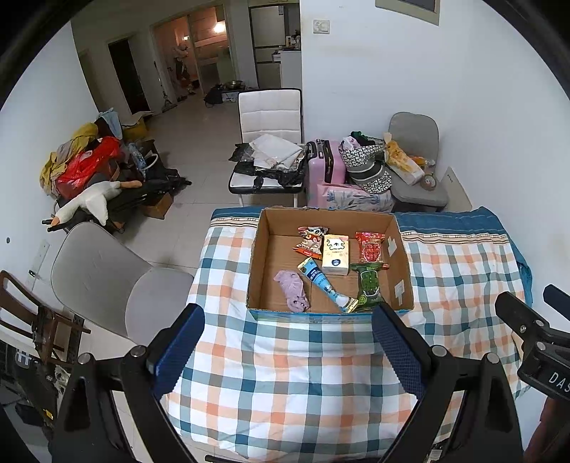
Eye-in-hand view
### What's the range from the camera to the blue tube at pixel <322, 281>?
19.9 in.

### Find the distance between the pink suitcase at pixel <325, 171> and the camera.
48.7 in, roughly.

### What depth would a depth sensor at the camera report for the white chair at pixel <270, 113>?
Its depth is about 47.2 in.

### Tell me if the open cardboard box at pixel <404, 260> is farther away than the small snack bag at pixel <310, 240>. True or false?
False.

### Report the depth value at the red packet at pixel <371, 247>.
Depth: 21.4 in.

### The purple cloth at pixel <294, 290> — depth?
Approximately 18.4 in.

